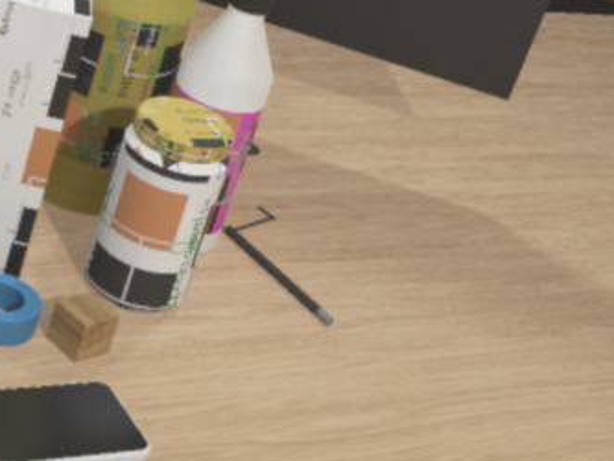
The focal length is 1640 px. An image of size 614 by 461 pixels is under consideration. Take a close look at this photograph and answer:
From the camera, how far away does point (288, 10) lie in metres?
1.328

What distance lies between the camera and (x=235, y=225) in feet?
4.052

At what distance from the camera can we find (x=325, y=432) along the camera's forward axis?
1.039 meters

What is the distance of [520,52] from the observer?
1.332m

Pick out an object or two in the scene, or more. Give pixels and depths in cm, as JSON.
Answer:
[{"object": "phone", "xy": [17, 430], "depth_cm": 92.3}]

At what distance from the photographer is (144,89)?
113.4 cm

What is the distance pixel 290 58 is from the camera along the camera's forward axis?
155.9 cm
